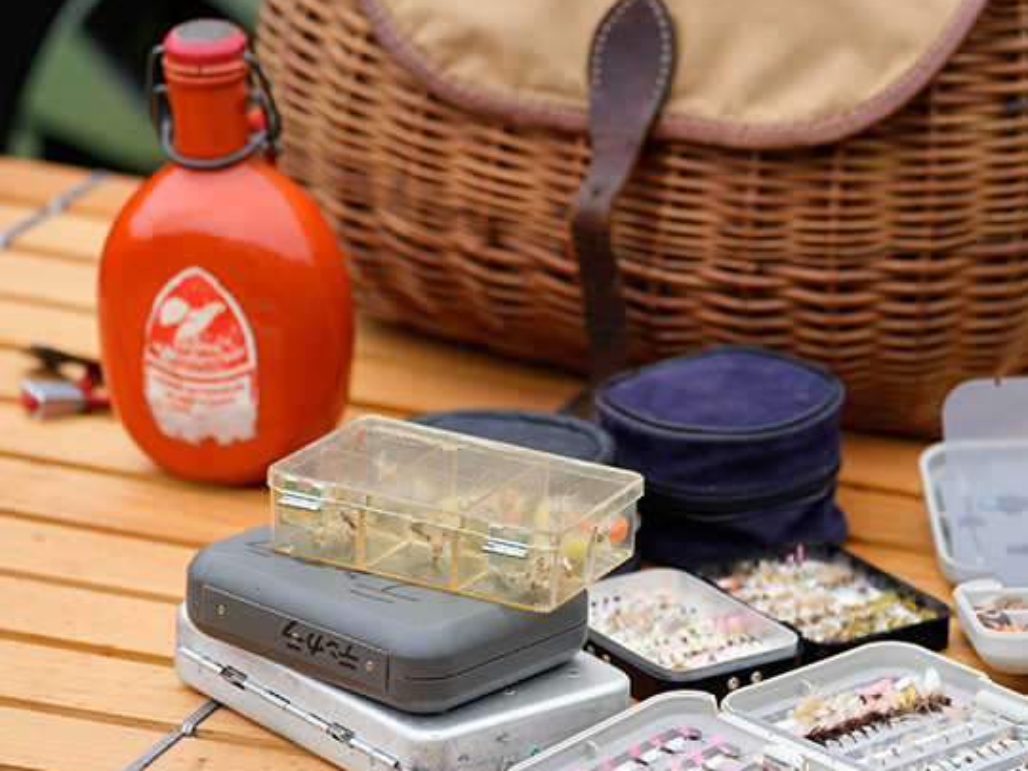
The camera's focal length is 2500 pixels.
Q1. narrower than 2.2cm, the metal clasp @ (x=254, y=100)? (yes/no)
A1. No.

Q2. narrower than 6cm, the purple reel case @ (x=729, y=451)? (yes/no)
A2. No.

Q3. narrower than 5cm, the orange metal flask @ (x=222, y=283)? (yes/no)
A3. No.

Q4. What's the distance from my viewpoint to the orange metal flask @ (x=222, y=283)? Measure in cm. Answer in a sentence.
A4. The estimated depth of the orange metal flask @ (x=222, y=283) from the camera is 98.4cm.

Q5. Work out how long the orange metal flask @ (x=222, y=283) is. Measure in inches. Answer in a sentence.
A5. The longest measurement of the orange metal flask @ (x=222, y=283) is around 7.2in.

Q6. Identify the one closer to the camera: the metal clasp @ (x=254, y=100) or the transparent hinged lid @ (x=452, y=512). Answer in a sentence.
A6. Out of the metal clasp @ (x=254, y=100) and the transparent hinged lid @ (x=452, y=512), closest to the camera is the transparent hinged lid.

